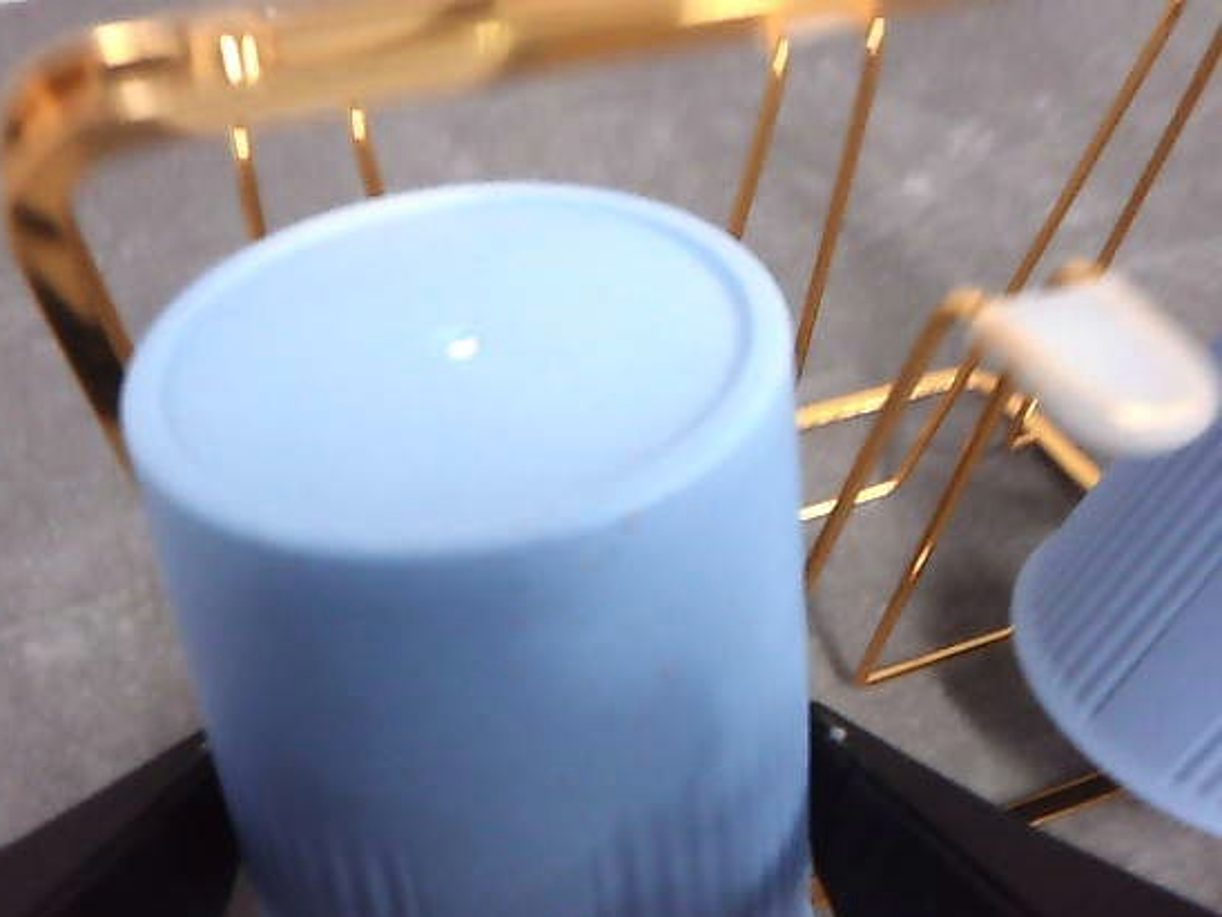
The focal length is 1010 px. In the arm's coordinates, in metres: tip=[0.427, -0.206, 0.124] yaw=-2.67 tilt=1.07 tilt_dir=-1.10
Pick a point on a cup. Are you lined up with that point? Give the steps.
Cup: at (476, 603)
Going straight down, the gripper lands at: (524, 741)
Offset right in the image: about -0.003 m
Offset up in the image: about -0.023 m (measured in the arm's xy plane; from this camera angle, the point appears above the landing spot)
Image right, in the arm's axes = (cos(yaw), sin(yaw)) = (cos(-2.67), sin(-2.67)) = (-0.891, -0.454)
Image up, in the arm's axes = (-sin(yaw), cos(yaw)) = (0.454, -0.891)
Move = offset right * image right + offset up * image up = -0.003 * (-0.891, -0.454) + (-0.023) * (0.454, -0.891) = (-0.008, 0.022) m
Goal = tip + move = (0.427, -0.206) + (-0.008, 0.022) = (0.419, -0.184) m
Length of the move = sqrt((-0.008)^2 + 0.022^2) = 0.023 m
Lined up (within 0.02 m)? 0.023 >= 0.02, so no
